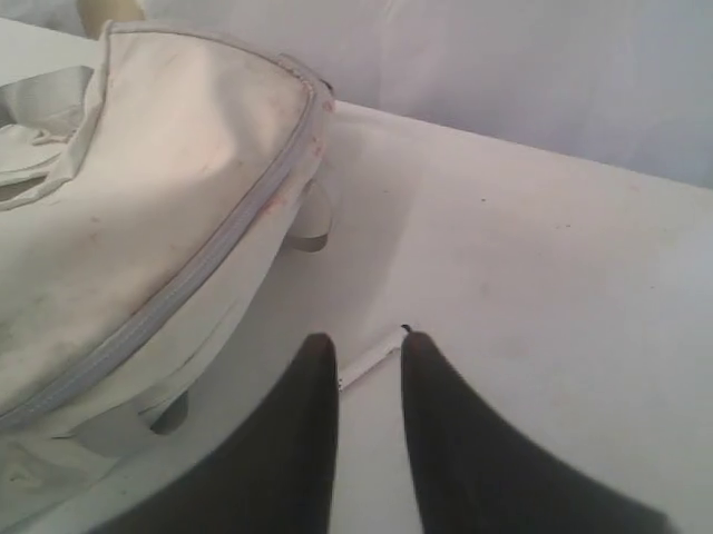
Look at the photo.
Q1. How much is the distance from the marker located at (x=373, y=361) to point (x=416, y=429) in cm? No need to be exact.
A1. about 34 cm

